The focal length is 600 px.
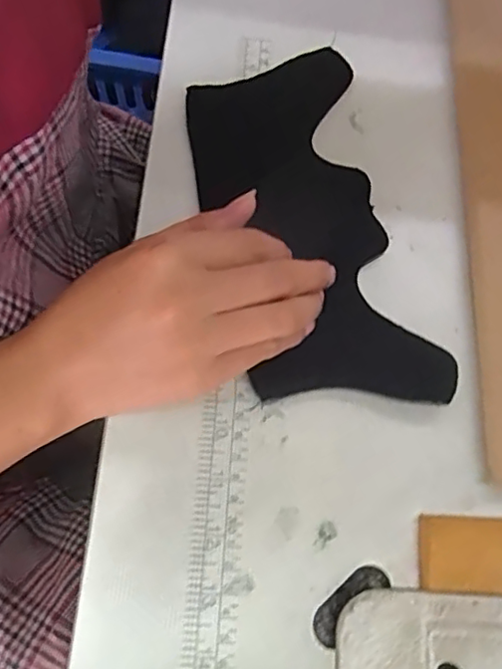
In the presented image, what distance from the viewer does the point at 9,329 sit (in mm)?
292

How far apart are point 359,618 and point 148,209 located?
235 mm

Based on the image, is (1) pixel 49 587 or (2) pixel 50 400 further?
(1) pixel 49 587

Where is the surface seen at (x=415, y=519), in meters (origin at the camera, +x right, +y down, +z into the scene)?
(0.078, 0.088, 0.279)

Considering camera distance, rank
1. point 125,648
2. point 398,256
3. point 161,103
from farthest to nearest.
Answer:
1. point 161,103
2. point 398,256
3. point 125,648

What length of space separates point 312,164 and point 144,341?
158mm

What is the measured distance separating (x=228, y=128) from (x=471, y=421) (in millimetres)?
216

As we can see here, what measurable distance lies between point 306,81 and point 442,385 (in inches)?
8.17

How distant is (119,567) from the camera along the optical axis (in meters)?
0.27

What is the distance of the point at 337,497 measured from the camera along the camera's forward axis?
0.28 metres

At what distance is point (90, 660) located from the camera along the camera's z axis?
255mm

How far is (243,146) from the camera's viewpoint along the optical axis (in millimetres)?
353

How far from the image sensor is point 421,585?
26.8cm

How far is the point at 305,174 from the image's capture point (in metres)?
0.35

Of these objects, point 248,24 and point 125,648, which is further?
point 248,24

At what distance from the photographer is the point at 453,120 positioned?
360mm

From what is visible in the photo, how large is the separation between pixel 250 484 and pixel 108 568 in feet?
0.24

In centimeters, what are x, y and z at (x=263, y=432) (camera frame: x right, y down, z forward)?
(0.6, 4.8, 29.4)

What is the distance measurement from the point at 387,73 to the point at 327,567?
0.951ft

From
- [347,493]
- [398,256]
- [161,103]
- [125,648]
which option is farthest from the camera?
[161,103]

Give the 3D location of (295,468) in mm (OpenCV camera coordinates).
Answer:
(22, 65, 288)

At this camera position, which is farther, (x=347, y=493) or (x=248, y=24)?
(x=248, y=24)

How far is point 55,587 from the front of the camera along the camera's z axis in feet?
1.19
